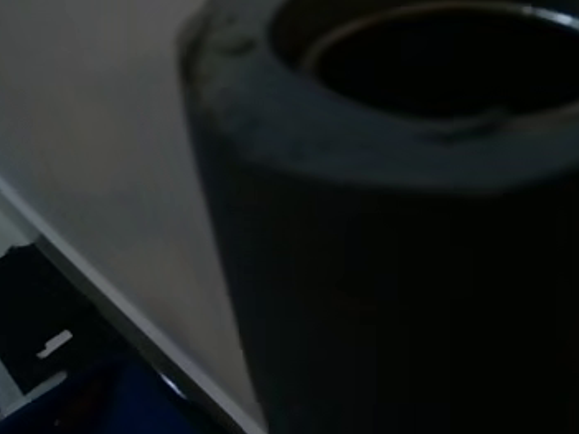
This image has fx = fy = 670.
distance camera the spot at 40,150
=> 0.861 metres.
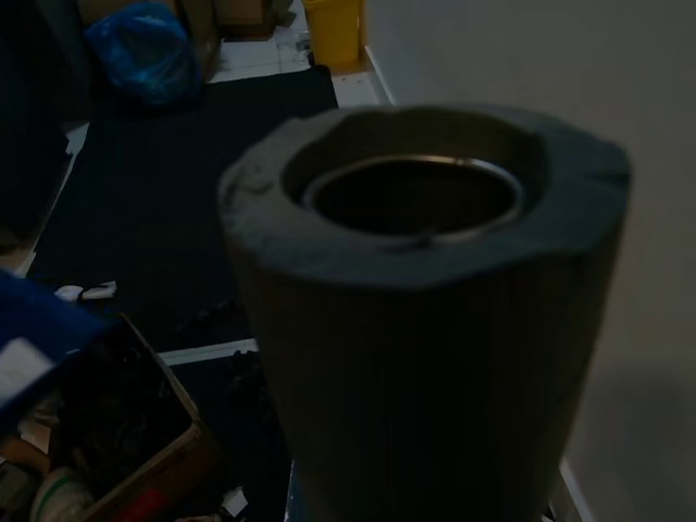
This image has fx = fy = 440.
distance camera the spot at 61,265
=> 1.103 metres.
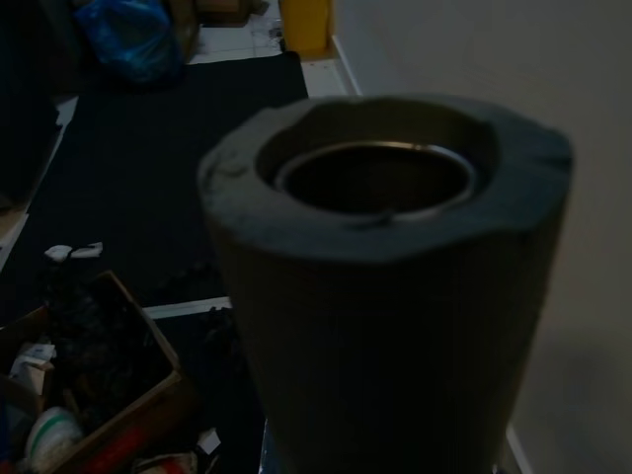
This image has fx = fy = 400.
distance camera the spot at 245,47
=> 1.784 metres.
